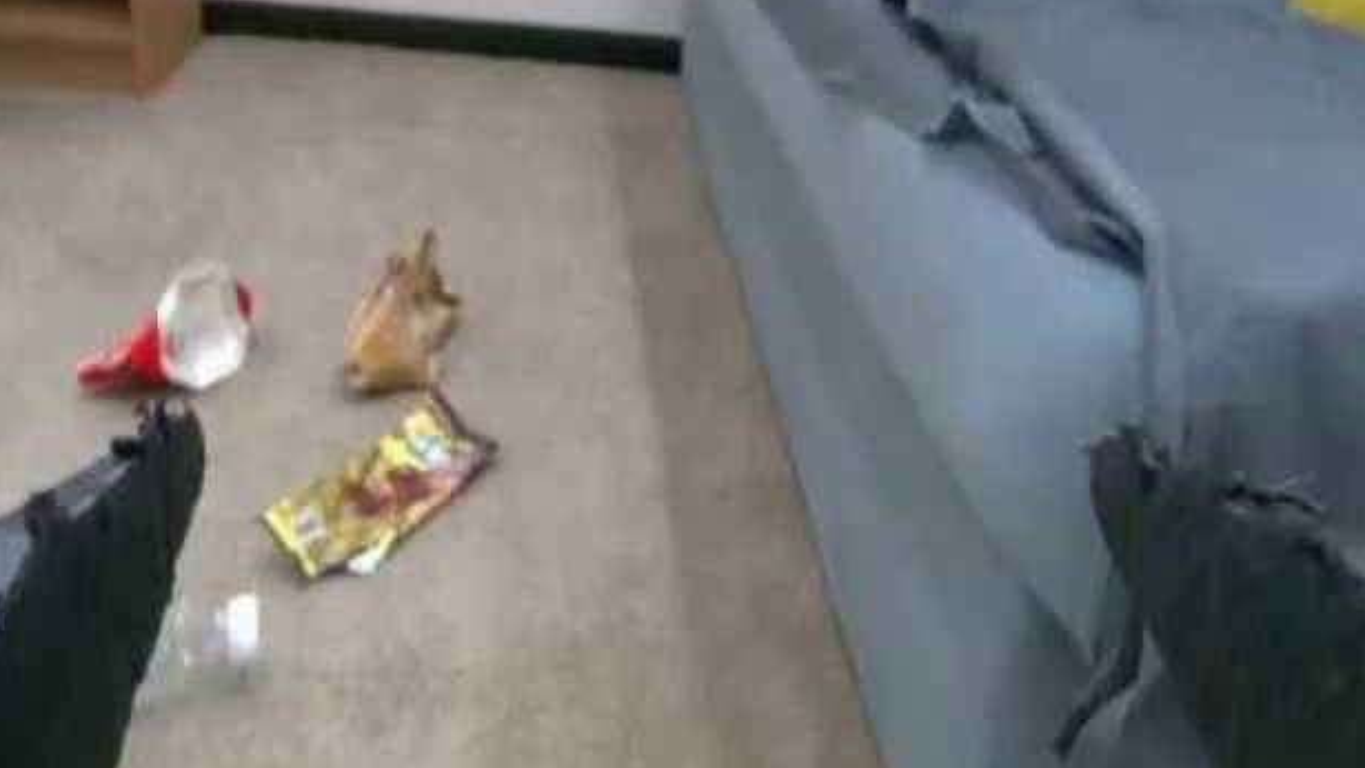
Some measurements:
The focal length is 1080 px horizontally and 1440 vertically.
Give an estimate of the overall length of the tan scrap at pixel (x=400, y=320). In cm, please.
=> 16.1
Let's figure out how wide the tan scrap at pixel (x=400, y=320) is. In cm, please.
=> 9.1
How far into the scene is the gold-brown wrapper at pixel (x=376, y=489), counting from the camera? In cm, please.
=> 85.2
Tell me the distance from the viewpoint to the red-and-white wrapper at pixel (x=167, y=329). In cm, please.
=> 94.1
